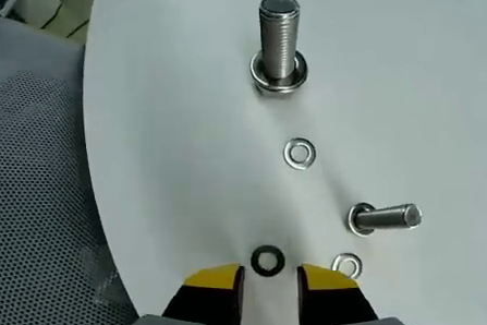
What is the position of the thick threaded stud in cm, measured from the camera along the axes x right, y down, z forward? [0.9, -6.4, 10.0]
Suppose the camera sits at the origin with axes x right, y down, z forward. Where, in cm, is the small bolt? [5.3, 2.2, 8.7]
